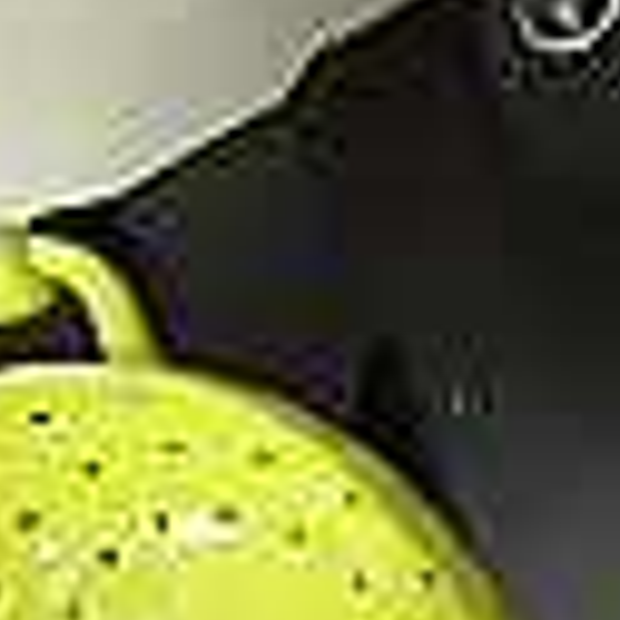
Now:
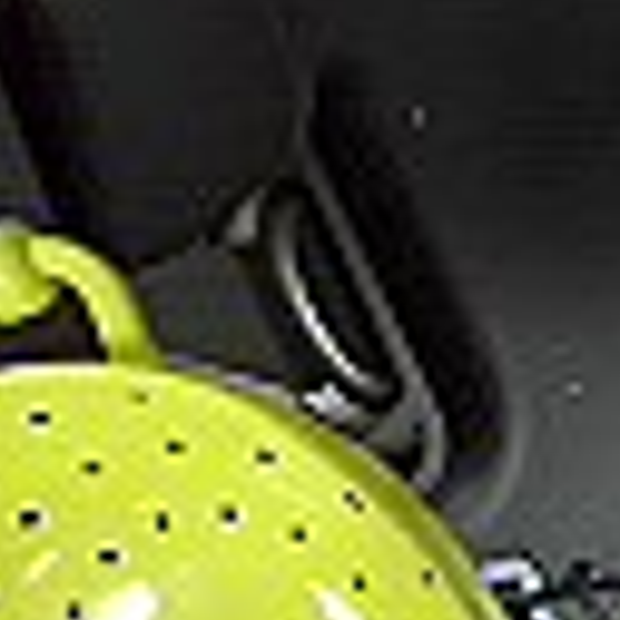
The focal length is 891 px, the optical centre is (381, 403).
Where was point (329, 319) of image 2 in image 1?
hidden
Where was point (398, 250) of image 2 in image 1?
hidden
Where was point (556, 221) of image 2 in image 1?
[577, 526]
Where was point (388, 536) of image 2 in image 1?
moved
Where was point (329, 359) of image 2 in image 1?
out of view
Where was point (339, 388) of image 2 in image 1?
out of view
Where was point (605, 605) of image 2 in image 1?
out of view
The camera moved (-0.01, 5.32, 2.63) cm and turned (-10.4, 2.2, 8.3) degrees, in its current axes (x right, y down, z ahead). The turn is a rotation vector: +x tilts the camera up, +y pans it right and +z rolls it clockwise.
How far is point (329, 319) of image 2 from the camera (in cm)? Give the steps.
In image 1: hidden, so can't triangulate
Depth: about 39.8 cm
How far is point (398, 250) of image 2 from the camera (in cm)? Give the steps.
In image 1: hidden, so can't triangulate
Depth: about 44.5 cm
